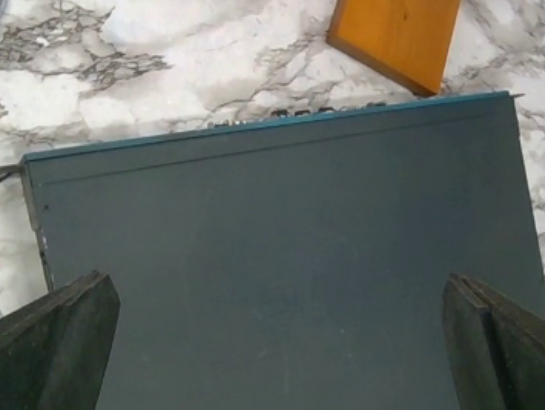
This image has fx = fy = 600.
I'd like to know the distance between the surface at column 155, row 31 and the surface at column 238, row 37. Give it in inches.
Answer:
2.7 in.
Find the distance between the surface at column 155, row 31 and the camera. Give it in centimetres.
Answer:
46.7 cm.
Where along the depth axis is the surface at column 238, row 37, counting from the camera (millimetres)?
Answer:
499 mm.
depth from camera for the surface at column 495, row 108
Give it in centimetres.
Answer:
56.6 cm.
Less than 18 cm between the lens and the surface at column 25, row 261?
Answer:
No.
